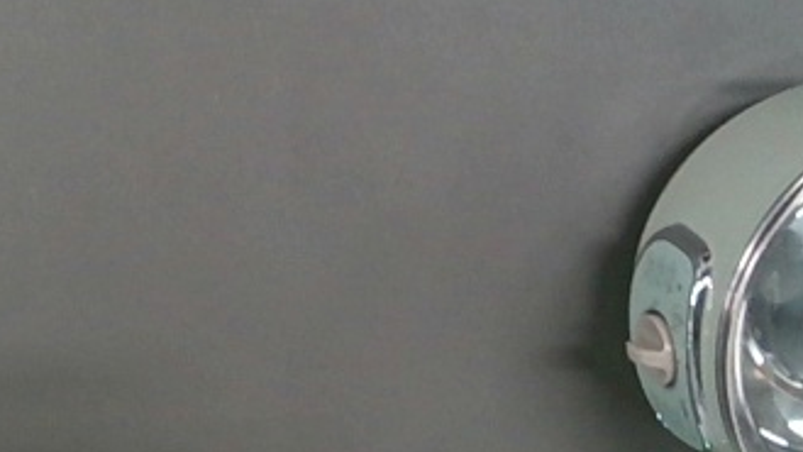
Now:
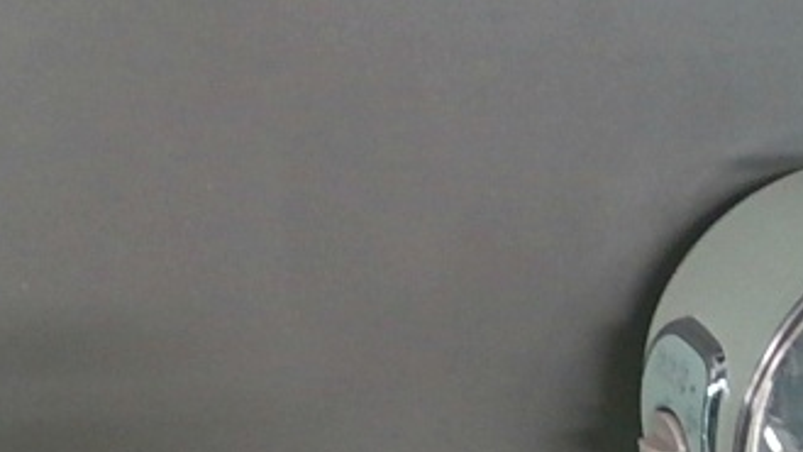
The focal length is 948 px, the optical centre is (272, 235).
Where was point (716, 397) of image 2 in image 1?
[701, 295]
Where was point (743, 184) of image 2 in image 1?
[732, 107]
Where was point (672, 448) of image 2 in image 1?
[658, 347]
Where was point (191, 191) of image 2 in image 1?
[198, 101]
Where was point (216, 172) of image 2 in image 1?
[222, 82]
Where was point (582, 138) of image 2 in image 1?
[577, 57]
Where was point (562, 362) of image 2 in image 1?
[554, 279]
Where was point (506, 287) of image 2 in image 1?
[501, 202]
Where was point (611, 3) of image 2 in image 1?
out of view
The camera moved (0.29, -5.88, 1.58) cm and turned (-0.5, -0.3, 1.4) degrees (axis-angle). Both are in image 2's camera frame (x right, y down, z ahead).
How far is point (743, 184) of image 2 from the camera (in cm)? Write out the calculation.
In image 1: (732, 107)
Lens distortion: small
With the camera's turn undone = (732, 107) rotated by (0.5, 0.3, -1.4) degrees = (735, 87)
Parallax in y = 87 - 184 = -97 px
Pixels from centre = 87 - 235 = -148 px
Depth = (focal length · move down - pixels from centre · move ahead) / parallax = (948 · (-5.88) - (-148) · 1.58) / (-97) = (-5574.24 - (-233.84)) / (-97) = -5340.4 / (-97) = 55.1 cm
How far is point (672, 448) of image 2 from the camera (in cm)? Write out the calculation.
In image 1: (658, 347)
Lens distortion: small
With the camera's turn undone = (658, 347) rotated by (0.5, 0.3, -1.4) degrees = (666, 329)
Parallax in y = 329 - 448 = -119 px
Pixels from centre = 329 - 235 = 94 px
Depth = (focal length · move down - pixels from centre · move ahead) / parallax = (948 · (-5.88) - 94 · 1.58) / (-119) = (-5574.24 - 148.52) / (-119) = -5722.76 / (-119) = 48.1 cm
